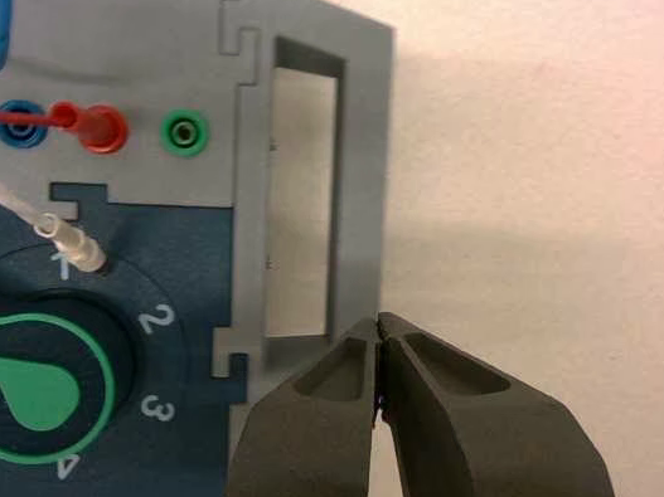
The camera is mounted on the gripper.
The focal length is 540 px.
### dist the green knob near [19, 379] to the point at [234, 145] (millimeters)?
86 mm.

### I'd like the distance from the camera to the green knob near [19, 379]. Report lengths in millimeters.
143 mm.

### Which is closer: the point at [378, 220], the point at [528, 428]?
The point at [528, 428].

